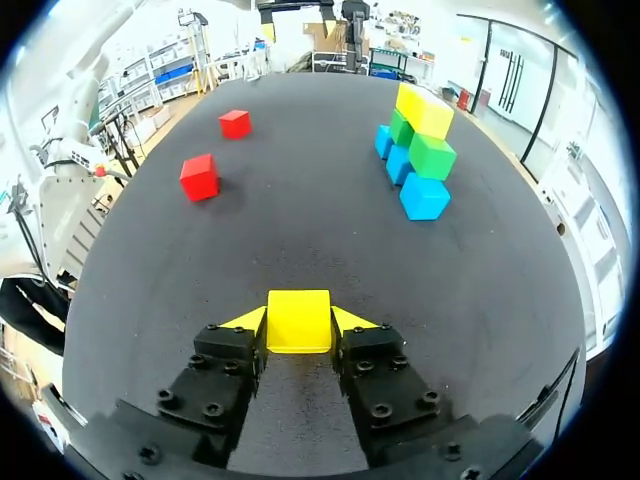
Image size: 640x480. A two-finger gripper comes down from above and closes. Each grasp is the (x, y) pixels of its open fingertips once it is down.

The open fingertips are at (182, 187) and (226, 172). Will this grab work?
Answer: Yes

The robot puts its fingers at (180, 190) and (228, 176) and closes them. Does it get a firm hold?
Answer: Yes

